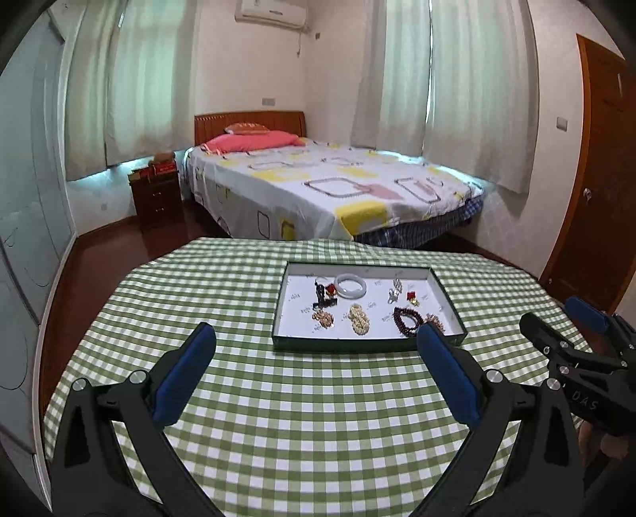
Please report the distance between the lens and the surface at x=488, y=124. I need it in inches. That's 46 inches.
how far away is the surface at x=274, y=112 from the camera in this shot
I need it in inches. It's roughly 96 inches from the lens.
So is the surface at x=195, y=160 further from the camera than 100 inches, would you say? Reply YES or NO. NO.
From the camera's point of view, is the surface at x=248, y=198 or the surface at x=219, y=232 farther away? The surface at x=219, y=232 is more distant.
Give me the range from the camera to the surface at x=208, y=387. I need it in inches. I'd estimate 11 inches.
